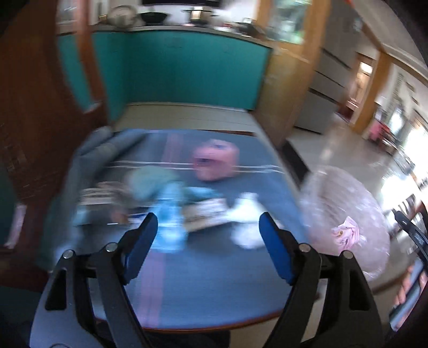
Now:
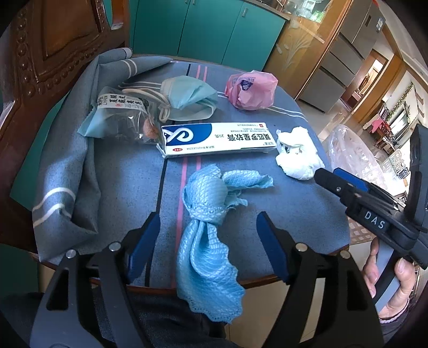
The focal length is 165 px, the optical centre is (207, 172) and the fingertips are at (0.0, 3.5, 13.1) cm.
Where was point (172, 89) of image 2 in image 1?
[137, 182]
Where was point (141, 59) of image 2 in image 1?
[117, 141]
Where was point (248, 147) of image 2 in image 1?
[201, 226]
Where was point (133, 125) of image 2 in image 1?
[109, 216]
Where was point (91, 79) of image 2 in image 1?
[76, 171]
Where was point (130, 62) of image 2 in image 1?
[107, 145]
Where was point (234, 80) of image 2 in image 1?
[197, 156]
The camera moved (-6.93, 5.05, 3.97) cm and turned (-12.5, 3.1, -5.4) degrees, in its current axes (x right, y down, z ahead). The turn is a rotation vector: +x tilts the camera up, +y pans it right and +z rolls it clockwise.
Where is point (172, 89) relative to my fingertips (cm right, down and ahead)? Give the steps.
In image 1: (137, 182)
Lens distortion: too large to triangulate
Depth: about 16.5 cm
Right of the camera: about -3.9 cm
Down from the camera: about -9.4 cm
From the fingertips = (right, down, depth) - fingertips = (-3.9, -9.4, 16.5) - (0.0, 3.5, 13.1) = (-3.9, -12.9, 3.4) cm
Between the fingers? no
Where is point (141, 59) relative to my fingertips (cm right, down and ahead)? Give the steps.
In image 1: (117, 141)
Lens distortion: too large to triangulate
Depth: about 21.2 cm
Right of the camera: about -11.1 cm
Down from the camera: about -18.9 cm
From the fingertips = (right, down, depth) - fingertips = (-11.1, -18.9, 21.2) - (0.0, 3.5, 13.1) = (-11.1, -22.4, 8.1) cm
Between the fingers? no
